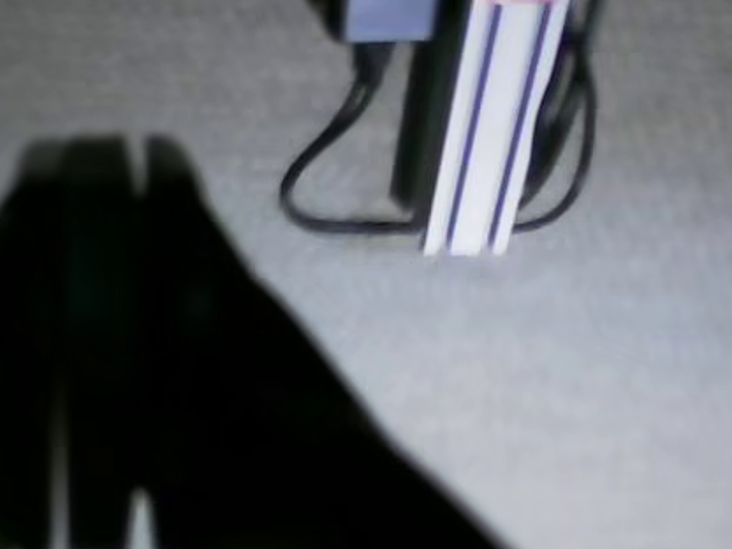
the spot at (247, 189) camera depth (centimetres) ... 76.1
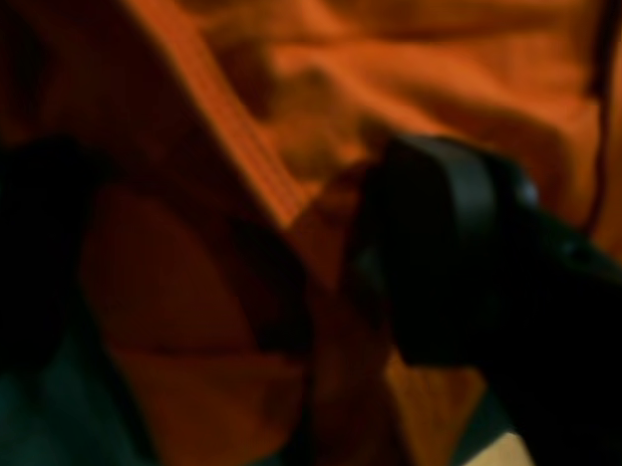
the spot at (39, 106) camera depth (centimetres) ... 9.0
